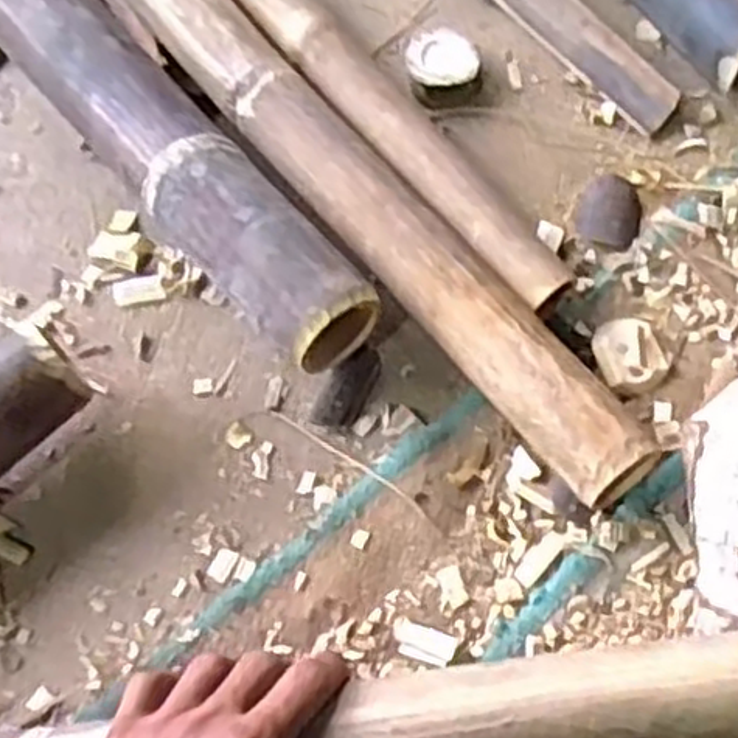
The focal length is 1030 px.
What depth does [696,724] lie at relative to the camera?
1.482 ft

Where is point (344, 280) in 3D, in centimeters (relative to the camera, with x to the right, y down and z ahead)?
(-1.1, -4.7, 58.3)

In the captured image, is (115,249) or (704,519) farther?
(115,249)

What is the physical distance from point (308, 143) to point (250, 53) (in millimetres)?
73

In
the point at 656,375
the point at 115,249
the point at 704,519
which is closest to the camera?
the point at 704,519

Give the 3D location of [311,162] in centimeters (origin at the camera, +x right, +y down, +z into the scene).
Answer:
(-3.0, -11.9, 63.7)

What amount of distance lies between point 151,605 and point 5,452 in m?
0.11

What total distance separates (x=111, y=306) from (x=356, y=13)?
0.26 meters

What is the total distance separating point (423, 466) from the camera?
0.60m

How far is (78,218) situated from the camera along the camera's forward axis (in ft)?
2.32

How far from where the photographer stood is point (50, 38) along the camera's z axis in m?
0.67

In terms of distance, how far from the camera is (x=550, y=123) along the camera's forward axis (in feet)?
2.26

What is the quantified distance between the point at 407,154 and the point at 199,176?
12.2 cm

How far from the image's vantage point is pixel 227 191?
0.61 meters

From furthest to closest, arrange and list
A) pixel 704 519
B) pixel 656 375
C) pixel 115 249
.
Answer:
pixel 115 249 → pixel 656 375 → pixel 704 519

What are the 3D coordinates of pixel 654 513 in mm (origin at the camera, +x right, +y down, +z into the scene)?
(166, 84, 574)

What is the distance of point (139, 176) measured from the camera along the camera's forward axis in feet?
2.07

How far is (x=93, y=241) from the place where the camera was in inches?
27.37

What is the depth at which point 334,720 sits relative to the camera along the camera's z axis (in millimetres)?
487

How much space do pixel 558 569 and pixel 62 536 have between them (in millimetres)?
289

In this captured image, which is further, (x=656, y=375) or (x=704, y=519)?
(x=656, y=375)

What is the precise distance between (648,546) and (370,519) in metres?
0.16
